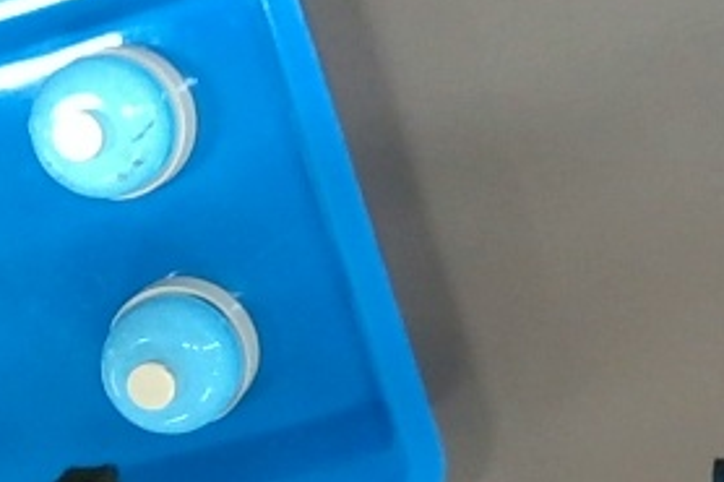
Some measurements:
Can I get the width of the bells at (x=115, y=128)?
Something like 0.063m.
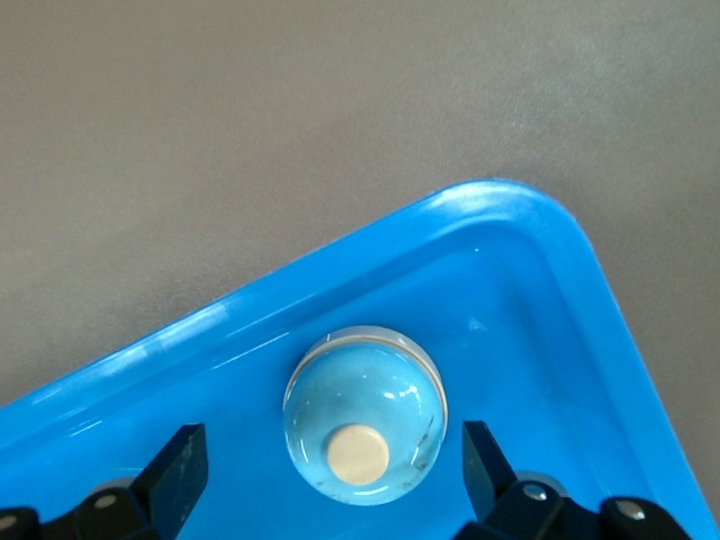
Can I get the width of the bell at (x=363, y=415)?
Something like 0.058m.
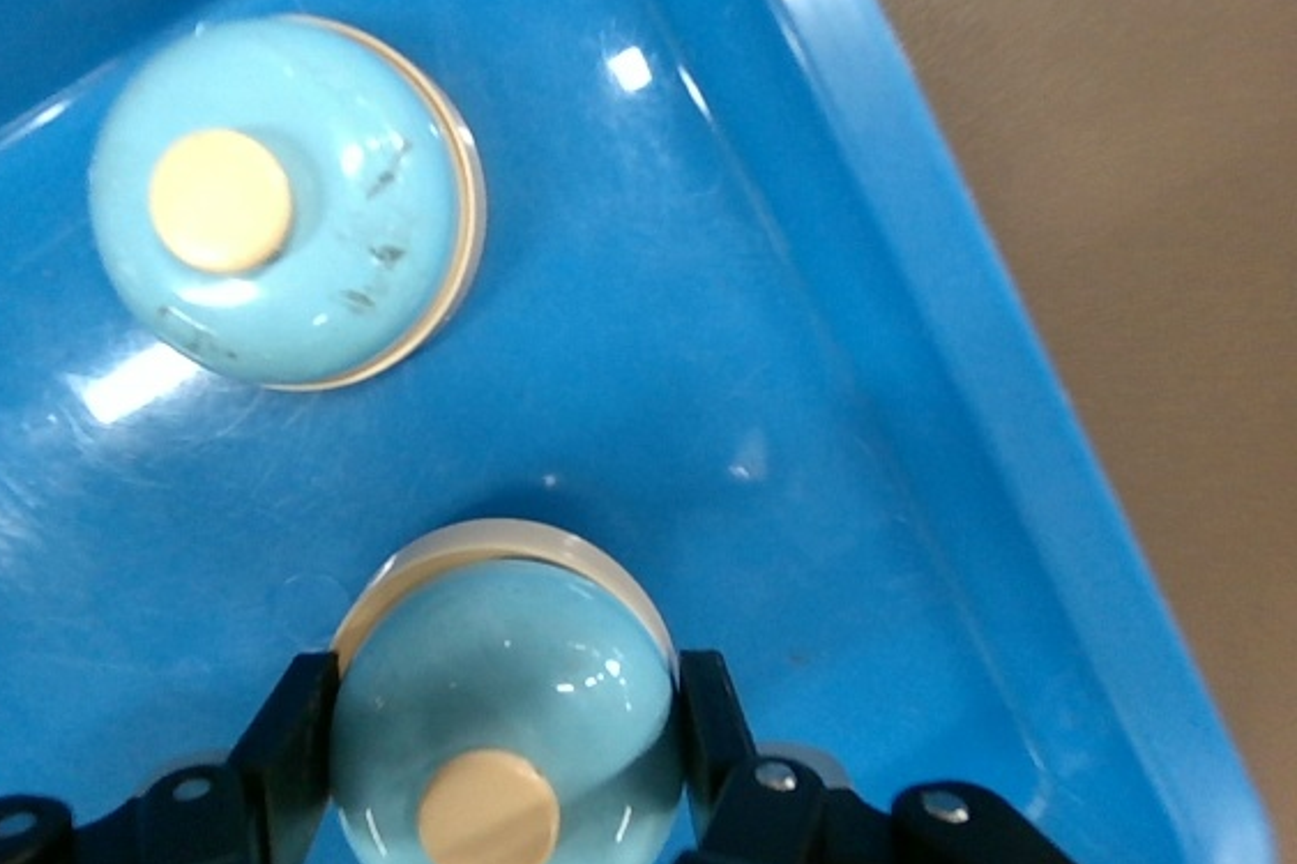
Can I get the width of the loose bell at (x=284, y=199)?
Something like 0.061m.
